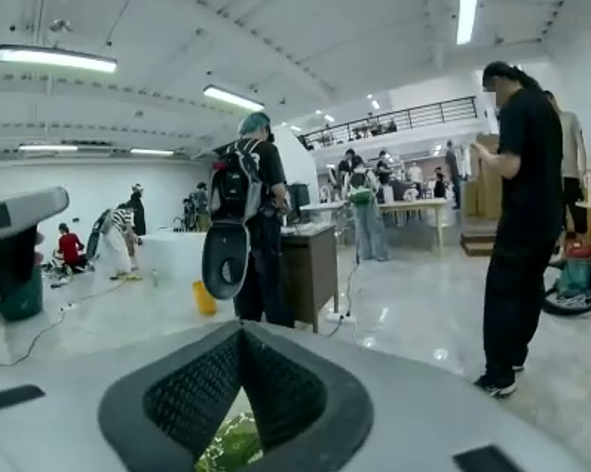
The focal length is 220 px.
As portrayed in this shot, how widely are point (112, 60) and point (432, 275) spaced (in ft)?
13.47

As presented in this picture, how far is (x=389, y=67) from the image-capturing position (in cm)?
305.8

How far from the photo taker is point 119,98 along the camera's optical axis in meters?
2.24

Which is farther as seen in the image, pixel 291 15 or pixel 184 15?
pixel 291 15

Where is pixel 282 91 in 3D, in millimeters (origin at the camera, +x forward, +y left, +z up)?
(3491, 127, 2525)

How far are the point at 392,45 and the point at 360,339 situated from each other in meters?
3.50

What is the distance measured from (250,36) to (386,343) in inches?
122.32

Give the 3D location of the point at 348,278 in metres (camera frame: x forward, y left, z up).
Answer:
(2.720, -0.628, -0.501)

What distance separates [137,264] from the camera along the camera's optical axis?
3.38 meters

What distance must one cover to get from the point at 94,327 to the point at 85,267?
9.777ft

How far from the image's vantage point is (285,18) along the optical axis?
1759 millimetres

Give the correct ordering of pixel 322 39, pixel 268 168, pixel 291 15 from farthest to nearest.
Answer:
pixel 322 39, pixel 291 15, pixel 268 168

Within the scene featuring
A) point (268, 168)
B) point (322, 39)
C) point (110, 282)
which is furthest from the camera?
point (110, 282)

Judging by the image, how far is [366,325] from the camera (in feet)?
5.64

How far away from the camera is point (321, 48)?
2414mm

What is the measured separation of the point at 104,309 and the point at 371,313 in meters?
2.71

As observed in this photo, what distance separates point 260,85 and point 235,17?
1.59m

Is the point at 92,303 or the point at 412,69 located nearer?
the point at 92,303

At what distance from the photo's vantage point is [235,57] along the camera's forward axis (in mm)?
2260

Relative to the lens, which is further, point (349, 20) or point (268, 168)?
point (349, 20)

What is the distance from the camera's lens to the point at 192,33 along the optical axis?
162.7 cm

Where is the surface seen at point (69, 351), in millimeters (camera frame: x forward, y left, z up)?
(1129, 1698, -997)

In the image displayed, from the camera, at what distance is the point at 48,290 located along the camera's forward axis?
83.52 inches
